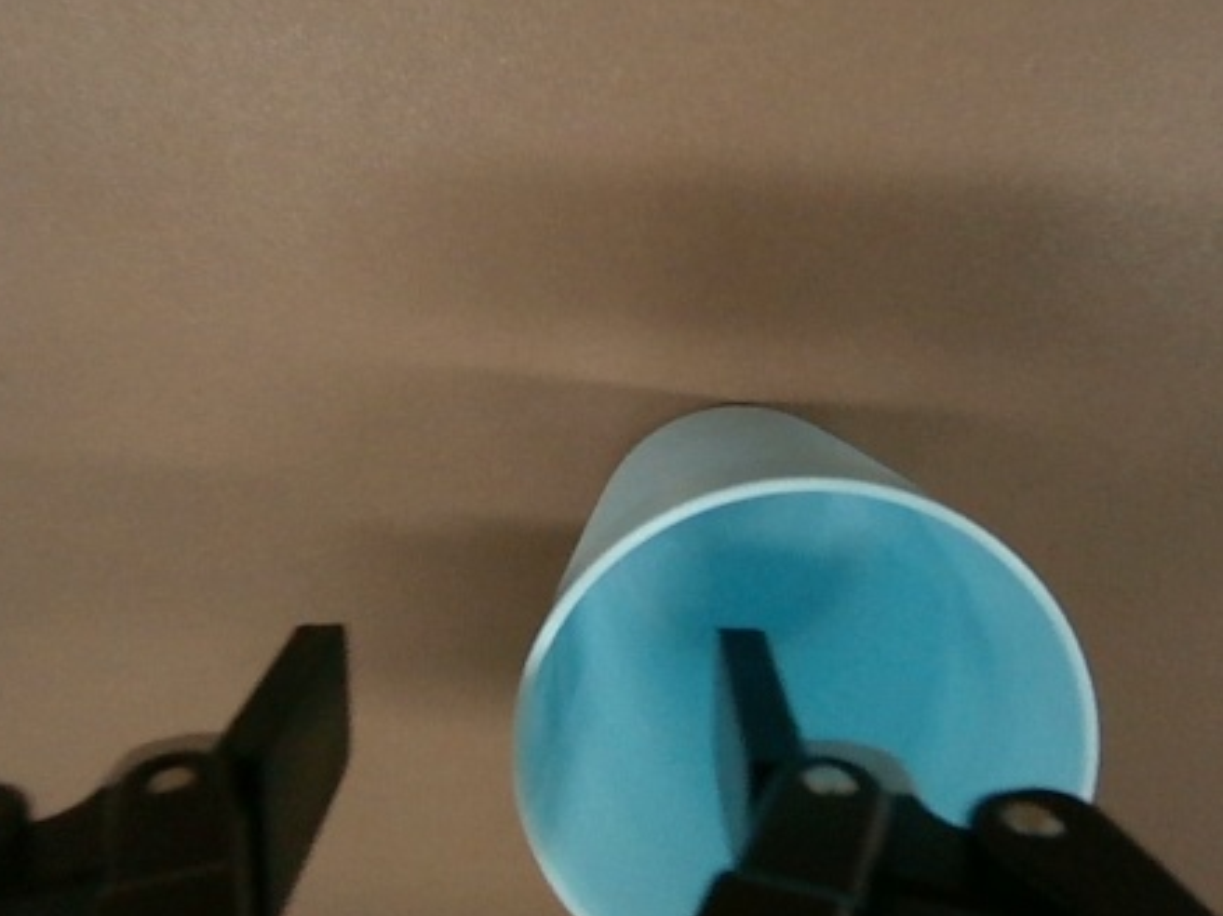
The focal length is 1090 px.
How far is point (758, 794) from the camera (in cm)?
12.2
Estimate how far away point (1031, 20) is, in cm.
20.7
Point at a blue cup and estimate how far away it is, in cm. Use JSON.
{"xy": [925, 652], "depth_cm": 19.3}
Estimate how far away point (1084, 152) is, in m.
0.211
